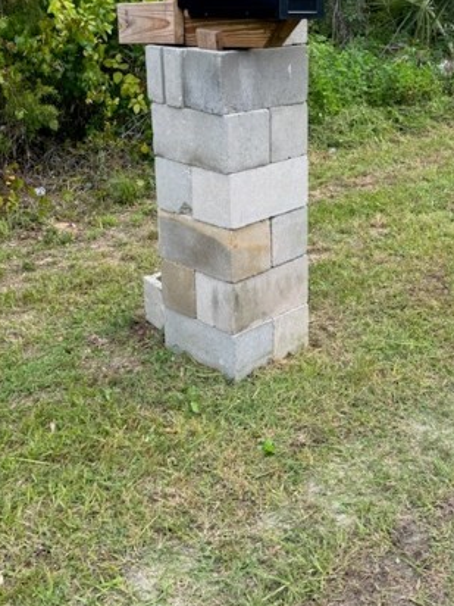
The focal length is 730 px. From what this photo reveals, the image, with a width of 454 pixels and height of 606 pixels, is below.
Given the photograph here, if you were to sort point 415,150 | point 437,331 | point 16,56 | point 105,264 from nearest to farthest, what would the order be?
point 437,331
point 105,264
point 16,56
point 415,150

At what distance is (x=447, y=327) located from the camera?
259cm

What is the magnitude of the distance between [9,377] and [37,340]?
0.79ft

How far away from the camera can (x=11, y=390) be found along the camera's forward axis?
7.69 ft

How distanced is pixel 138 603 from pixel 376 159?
142 inches

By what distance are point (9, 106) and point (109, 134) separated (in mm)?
647

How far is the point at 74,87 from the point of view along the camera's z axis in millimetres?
4092

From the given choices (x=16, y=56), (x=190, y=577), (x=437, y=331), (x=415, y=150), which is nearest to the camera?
(x=190, y=577)

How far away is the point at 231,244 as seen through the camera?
2.16m

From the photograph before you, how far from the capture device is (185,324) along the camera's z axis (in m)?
2.42

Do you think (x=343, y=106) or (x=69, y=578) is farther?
(x=343, y=106)

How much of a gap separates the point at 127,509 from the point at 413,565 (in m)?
0.67

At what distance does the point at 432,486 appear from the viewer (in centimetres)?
187

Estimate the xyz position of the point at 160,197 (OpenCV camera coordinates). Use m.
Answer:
(-0.21, -0.34, 2.35)

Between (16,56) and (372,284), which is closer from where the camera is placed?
(372,284)

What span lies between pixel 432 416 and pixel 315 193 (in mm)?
2170

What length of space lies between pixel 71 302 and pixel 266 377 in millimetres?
950

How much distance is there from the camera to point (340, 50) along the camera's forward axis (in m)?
6.03

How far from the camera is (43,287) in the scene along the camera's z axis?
3.02 m

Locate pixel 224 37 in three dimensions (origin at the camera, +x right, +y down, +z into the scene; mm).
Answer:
(-10, -737, 1944)

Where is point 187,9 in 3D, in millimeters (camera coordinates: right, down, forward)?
(-117, -843, 2007)

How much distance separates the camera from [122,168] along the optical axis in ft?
13.8

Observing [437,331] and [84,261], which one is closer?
[437,331]
